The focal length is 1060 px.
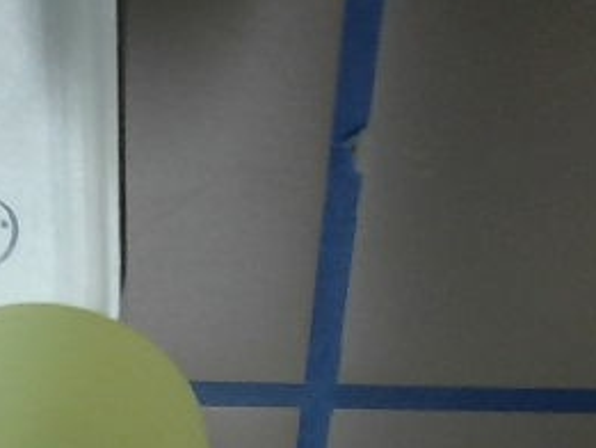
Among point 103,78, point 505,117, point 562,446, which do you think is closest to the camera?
point 103,78

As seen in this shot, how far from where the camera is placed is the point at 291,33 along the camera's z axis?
280 millimetres

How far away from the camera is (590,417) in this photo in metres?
0.355

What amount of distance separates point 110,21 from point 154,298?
0.087 m

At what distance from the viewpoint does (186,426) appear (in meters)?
0.165

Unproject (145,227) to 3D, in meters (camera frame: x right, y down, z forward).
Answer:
(-0.044, 0.001, 0.302)

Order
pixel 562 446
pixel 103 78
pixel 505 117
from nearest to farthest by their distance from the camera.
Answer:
pixel 103 78, pixel 505 117, pixel 562 446

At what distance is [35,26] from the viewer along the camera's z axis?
0.267 meters

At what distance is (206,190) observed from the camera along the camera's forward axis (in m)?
0.299

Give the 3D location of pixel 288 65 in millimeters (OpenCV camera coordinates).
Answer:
(-3, -42, 284)

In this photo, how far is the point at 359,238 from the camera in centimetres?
31.2

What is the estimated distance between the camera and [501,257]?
321 millimetres

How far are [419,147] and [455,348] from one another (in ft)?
0.232

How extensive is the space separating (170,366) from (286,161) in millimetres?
128

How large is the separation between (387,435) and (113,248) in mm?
116

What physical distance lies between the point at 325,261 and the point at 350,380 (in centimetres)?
4.5

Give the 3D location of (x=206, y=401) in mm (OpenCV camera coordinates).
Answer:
(-29, 57, 336)

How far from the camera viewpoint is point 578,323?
1.102 ft

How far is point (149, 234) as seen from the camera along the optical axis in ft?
0.995

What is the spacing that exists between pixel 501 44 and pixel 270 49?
2.35 inches

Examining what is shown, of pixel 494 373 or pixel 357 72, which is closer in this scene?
pixel 357 72

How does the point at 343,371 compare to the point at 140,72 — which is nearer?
the point at 140,72
